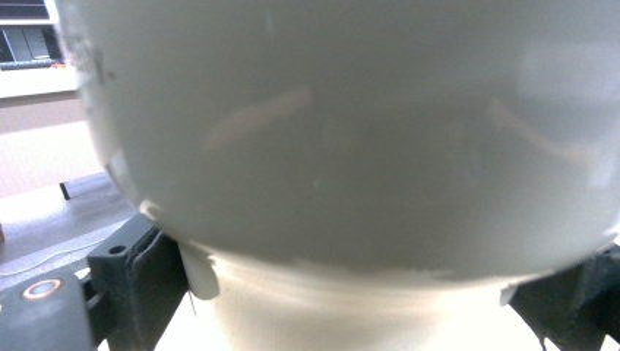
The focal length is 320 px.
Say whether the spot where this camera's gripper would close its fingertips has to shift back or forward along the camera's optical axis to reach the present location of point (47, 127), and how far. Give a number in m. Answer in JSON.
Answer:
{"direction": "forward", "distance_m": 1.068}

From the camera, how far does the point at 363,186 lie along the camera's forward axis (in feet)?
0.15

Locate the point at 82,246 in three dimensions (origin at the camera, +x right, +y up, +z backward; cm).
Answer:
(-101.6, -32.2, -141.3)

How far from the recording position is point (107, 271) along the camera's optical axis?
6.4 cm

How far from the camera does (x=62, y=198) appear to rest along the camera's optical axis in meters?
1.80

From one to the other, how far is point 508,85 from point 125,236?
7.9cm

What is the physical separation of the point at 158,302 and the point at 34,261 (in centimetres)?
171.6

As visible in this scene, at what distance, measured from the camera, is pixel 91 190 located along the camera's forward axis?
1887mm

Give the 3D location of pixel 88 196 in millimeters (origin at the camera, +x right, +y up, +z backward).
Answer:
(-1279, -127, -1826)

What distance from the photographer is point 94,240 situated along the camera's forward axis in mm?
1449

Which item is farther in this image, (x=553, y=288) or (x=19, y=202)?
(x=19, y=202)

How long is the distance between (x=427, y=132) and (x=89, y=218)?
1.96 m

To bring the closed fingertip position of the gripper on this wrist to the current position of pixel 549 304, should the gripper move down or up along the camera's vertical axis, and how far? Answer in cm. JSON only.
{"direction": "down", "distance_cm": 2.3}

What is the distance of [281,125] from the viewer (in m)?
0.04

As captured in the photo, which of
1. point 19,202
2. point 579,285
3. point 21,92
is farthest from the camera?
point 19,202

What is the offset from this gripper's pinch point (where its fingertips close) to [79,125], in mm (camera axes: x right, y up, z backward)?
(-919, 205, -1133)

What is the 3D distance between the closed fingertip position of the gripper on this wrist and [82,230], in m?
1.81

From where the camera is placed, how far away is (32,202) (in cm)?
176.9

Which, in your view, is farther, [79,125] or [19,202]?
[19,202]

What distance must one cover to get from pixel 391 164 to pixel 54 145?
1.54 meters

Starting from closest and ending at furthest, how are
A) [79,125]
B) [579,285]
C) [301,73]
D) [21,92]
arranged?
[301,73], [579,285], [21,92], [79,125]

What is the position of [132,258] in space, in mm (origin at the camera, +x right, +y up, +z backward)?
(-37, -17, -66)

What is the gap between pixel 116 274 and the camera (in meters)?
0.06

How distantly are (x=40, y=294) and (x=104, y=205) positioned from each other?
2.00m

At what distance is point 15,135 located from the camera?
1.13 metres
